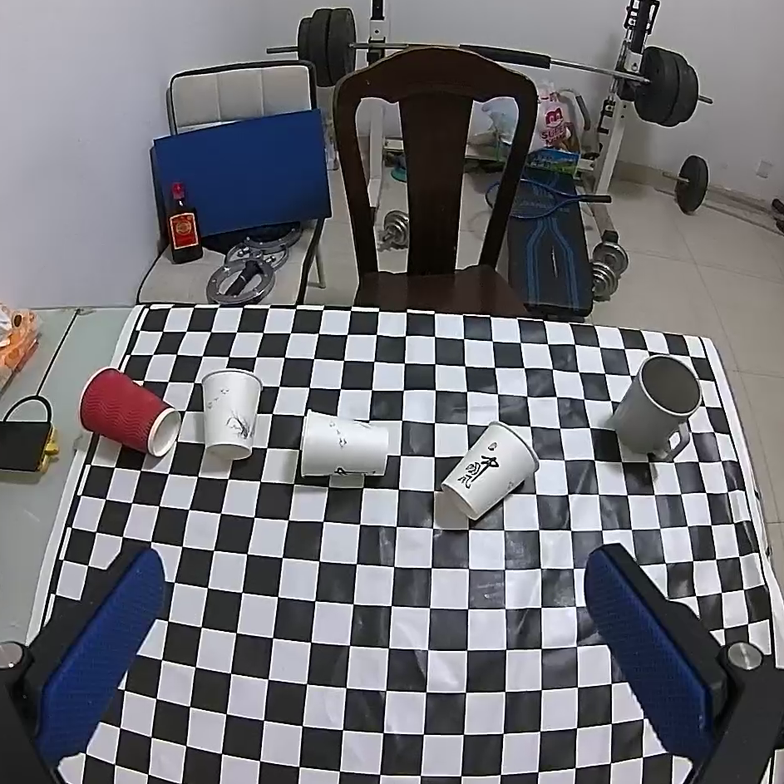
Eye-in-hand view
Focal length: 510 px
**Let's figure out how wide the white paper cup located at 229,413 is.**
Around 6.0 centimetres.

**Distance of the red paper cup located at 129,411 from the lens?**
Around 53.8 centimetres.

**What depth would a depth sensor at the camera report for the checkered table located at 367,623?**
Around 47.2 centimetres.

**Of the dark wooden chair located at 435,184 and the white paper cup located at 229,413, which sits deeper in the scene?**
The dark wooden chair.

